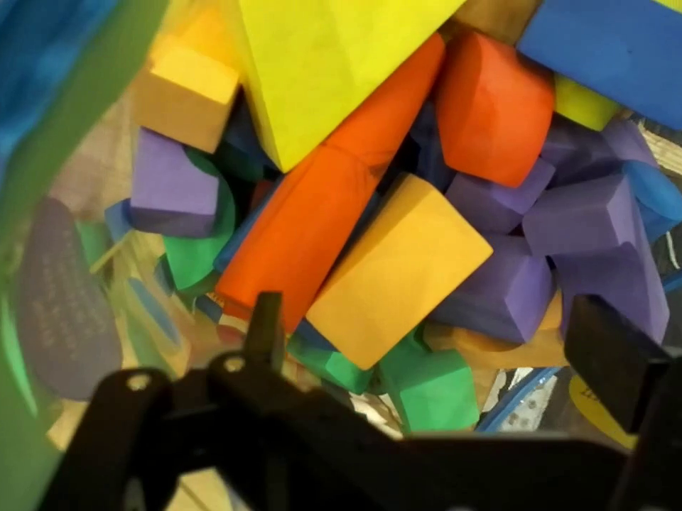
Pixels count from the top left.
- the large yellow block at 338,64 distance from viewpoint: 0.206 m
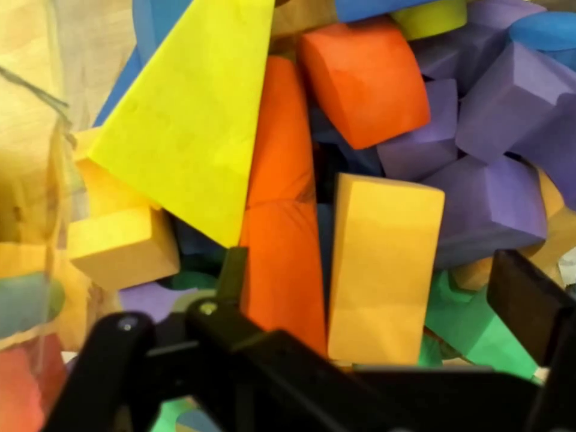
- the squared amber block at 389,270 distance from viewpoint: 0.176 m
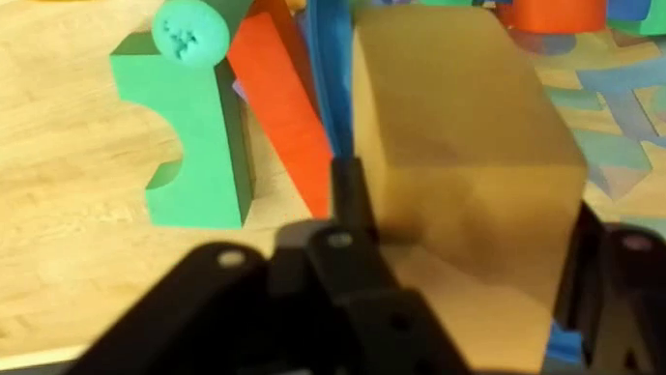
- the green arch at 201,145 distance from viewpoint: 0.507 m
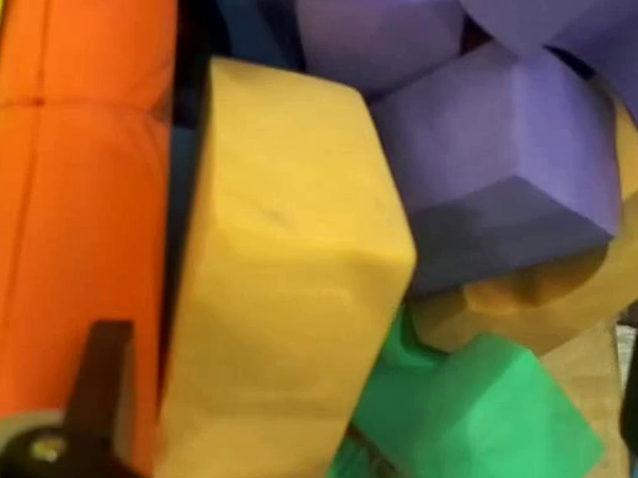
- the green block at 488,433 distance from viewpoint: 0.209 m
